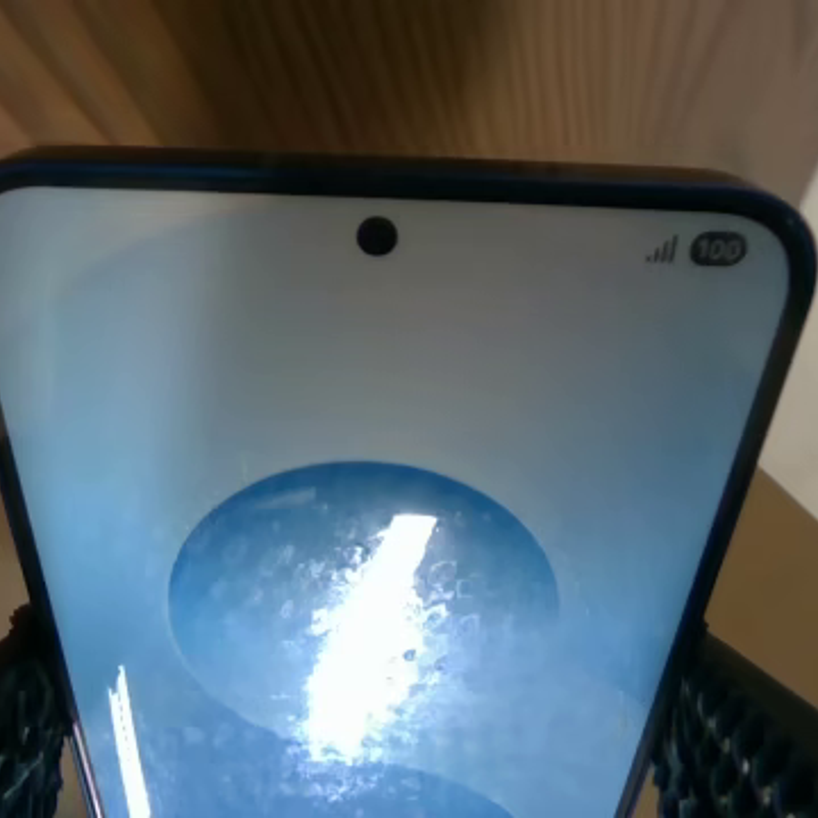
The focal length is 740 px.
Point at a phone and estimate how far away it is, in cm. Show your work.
Pixel: (376, 385)
Edges: (1, 483), (746, 483)
Size in the image = 746 - 1 = 745 px
True size: about 7.5 cm
Distance from the camera = focal length * true size / size in the image = 740 * 7.5 / 745 = 7.4 cm
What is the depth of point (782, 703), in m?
0.075
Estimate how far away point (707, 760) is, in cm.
8.2
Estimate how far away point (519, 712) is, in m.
0.088
